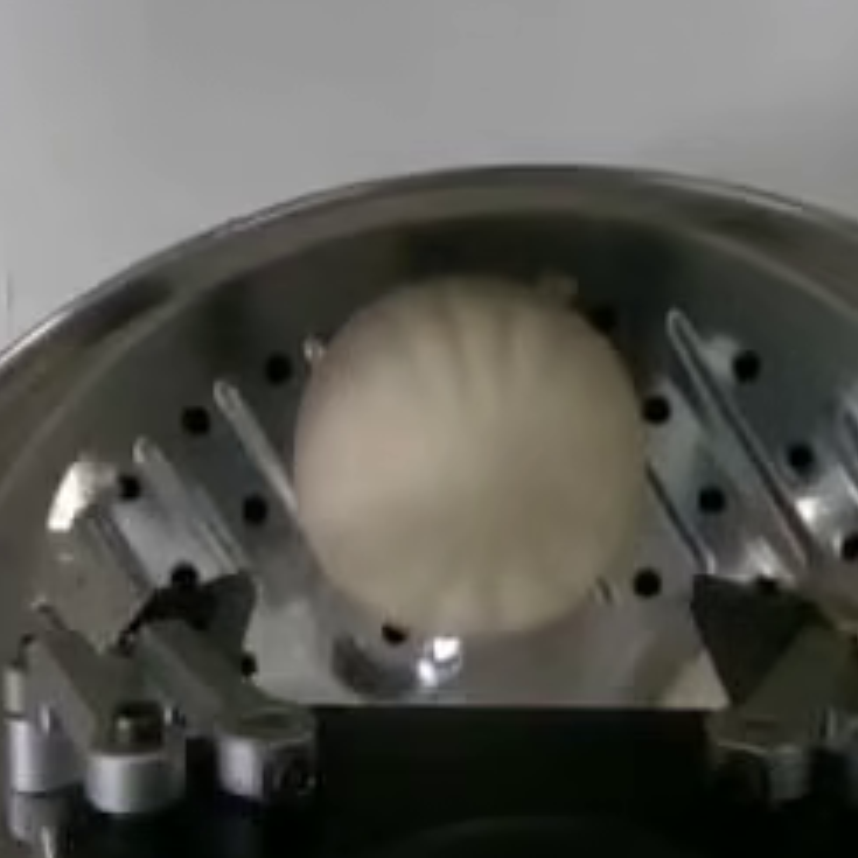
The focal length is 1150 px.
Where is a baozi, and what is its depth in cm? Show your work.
Location: (471, 450)
Endpoints: (467, 278), (467, 639)
Span in the image = 639 − 278 = 361 px
Actual span ≈ 7.4 cm
Distance = focal length × actual span ÷ span in the image = 1150 × 7.4 ÷ 361 = 23.6 cm
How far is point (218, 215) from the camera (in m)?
0.408
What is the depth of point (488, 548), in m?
0.221
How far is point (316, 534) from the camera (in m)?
0.235
